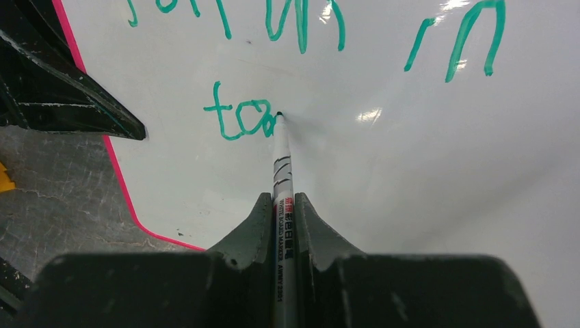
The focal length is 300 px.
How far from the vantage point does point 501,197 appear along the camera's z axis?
0.182m

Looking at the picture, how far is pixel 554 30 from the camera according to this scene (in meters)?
0.126

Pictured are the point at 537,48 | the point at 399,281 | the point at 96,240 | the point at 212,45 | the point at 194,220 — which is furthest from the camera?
the point at 96,240

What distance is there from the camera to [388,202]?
20.6 centimetres

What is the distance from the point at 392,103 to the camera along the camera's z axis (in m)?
0.162

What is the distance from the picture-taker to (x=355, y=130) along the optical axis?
0.585ft

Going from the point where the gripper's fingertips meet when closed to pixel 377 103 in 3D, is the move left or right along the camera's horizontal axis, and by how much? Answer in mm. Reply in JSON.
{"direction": "right", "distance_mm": 51}

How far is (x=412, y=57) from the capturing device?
146 millimetres

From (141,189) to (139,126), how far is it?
0.246 feet

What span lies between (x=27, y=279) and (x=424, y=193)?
432 mm

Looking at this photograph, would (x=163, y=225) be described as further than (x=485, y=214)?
Yes

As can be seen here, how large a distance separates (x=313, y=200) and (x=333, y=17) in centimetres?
12.6

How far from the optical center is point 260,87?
6.91 inches

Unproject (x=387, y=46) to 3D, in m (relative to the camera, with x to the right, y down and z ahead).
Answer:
(0.049, -0.059, 0.145)

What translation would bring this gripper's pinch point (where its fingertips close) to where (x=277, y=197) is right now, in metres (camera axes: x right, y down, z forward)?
(-0.004, -0.003, -0.019)

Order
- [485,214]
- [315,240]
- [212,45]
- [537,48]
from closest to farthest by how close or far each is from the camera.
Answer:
[315,240] → [537,48] → [212,45] → [485,214]

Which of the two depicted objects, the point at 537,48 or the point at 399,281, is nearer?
the point at 399,281

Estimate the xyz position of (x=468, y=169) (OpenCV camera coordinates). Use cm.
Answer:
(10.8, 0.2, 17.5)

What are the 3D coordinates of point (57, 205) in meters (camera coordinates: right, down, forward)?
(-0.265, 0.046, 0.335)

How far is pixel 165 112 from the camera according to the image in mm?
205

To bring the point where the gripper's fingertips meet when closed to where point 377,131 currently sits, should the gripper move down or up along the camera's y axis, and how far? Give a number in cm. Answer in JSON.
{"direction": "up", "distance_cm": 3.7}

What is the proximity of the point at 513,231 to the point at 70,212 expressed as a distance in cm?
42.3

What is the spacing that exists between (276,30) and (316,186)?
0.108m

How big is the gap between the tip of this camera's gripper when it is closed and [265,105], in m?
0.064

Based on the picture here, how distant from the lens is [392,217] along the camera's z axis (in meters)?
0.214

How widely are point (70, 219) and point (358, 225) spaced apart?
0.320 metres

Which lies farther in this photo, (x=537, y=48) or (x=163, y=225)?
(x=163, y=225)
